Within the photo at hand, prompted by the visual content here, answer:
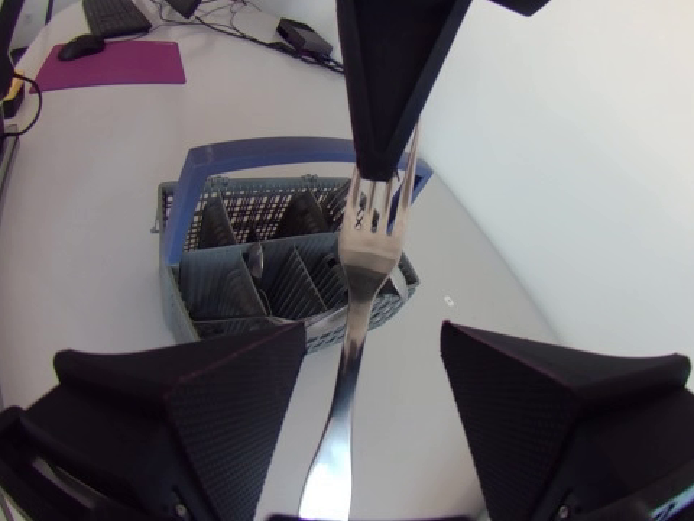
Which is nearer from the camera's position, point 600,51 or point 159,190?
point 159,190

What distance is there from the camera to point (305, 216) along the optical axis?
341 millimetres

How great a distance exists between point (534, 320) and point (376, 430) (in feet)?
1.527

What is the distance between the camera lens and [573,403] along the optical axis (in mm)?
43

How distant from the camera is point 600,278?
1.752 feet

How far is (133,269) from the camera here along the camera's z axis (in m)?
0.304

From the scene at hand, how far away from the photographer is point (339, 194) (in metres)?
0.360

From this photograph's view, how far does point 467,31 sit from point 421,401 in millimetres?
820

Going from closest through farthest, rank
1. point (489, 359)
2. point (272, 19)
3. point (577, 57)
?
point (489, 359), point (577, 57), point (272, 19)

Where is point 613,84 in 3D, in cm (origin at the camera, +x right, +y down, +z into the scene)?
(52.6, -34.9, 42.2)

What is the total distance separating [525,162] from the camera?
2.039ft

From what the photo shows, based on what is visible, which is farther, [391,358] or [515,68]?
[515,68]

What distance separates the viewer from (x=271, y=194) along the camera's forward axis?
1.052 feet

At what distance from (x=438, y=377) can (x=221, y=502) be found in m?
0.397

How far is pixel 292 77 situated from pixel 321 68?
0.191m

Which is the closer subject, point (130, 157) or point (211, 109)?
point (130, 157)

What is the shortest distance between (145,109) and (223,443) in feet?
1.904

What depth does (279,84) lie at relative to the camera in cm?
70.9

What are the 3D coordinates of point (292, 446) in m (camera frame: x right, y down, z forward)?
(-0.056, 0.179, 0.279)

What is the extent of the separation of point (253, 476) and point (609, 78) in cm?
77.7

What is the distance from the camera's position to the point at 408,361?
0.408 m

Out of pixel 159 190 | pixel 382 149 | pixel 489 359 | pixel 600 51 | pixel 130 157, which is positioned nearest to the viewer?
pixel 489 359

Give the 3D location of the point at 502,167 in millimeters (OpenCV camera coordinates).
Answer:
(351, -211, 666)
